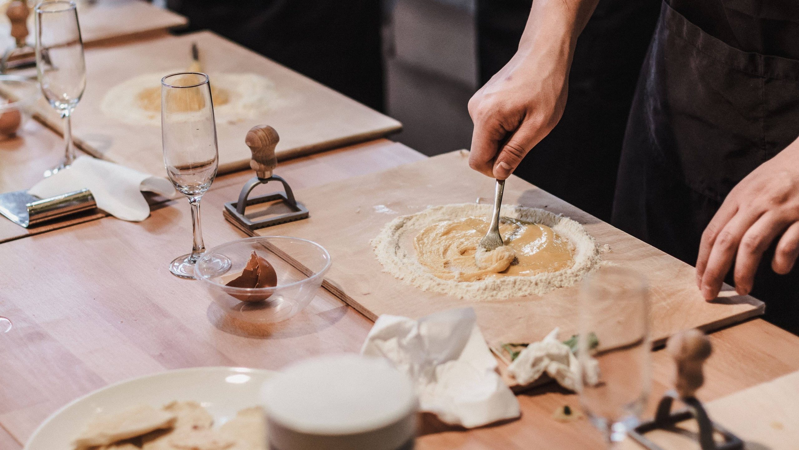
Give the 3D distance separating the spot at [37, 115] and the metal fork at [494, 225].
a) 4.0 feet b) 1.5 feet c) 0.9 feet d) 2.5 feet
d) 2.5 feet
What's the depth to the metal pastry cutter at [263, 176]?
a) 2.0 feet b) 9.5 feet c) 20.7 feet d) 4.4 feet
d) 4.4 feet
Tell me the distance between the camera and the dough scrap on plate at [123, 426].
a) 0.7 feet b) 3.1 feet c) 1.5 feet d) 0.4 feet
b) 3.1 feet
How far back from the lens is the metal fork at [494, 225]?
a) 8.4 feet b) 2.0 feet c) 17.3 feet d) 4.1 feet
d) 4.1 feet
